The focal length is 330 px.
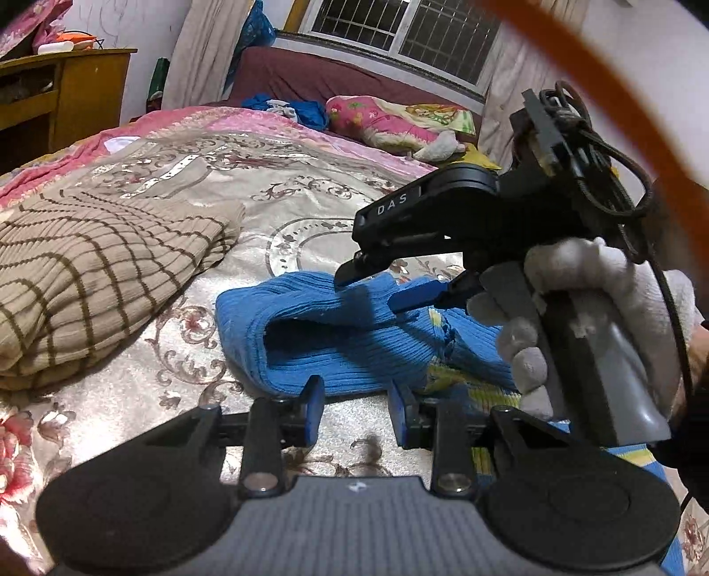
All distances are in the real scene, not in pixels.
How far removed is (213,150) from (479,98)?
6.338 feet

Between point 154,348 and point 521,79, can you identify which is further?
point 521,79

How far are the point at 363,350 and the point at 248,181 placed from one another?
1.162 feet

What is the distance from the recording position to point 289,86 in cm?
164.0

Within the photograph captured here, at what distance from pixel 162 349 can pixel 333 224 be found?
274 mm

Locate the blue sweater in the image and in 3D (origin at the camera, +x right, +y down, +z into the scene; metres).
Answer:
(346, 337), at (-0.007, 0.020, 0.224)

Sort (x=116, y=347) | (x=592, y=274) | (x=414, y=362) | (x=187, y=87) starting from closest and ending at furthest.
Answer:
1. (x=592, y=274)
2. (x=116, y=347)
3. (x=414, y=362)
4. (x=187, y=87)

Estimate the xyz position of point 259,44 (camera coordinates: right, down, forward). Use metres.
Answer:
(-0.630, -1.688, 1.561)

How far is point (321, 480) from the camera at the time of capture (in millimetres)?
61

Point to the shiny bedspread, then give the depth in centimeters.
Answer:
(310, 231), 37.0 centimeters

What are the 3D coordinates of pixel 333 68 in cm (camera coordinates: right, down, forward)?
(-14.2, -144.0, 161.9)

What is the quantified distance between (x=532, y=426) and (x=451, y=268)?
38.2cm

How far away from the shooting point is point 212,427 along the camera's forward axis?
82 millimetres

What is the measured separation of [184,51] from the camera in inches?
51.81

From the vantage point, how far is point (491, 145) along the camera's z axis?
1797 millimetres

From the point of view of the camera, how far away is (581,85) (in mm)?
1497

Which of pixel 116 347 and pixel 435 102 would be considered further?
pixel 435 102

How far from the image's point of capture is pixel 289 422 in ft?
0.301

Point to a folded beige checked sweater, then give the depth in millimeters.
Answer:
[89, 275], 147 millimeters

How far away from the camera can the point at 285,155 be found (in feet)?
2.036
